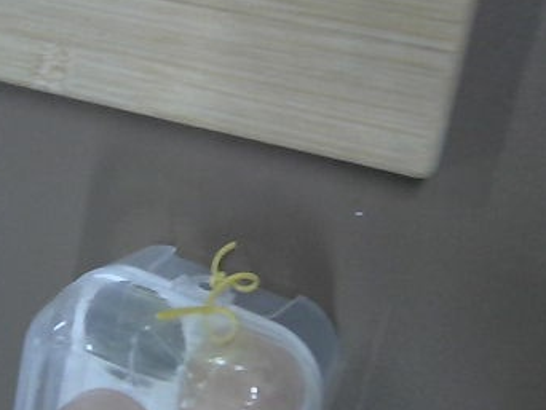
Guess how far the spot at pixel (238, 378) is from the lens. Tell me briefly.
23.5 centimeters or so.
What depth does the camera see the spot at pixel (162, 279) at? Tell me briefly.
26.2 centimeters.
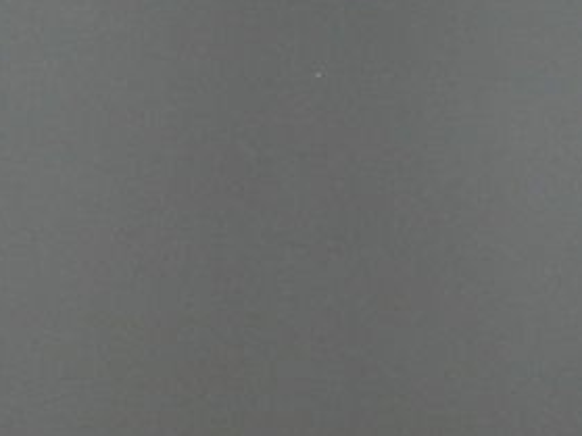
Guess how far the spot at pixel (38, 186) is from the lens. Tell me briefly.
47.4 centimeters or so.
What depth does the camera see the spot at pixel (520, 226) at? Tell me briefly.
46.6 centimeters.
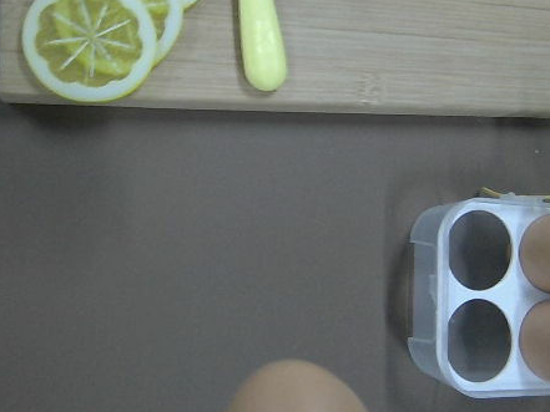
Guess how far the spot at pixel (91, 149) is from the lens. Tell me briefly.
28.3 centimeters or so.
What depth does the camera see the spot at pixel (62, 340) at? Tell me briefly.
27.5 centimeters.
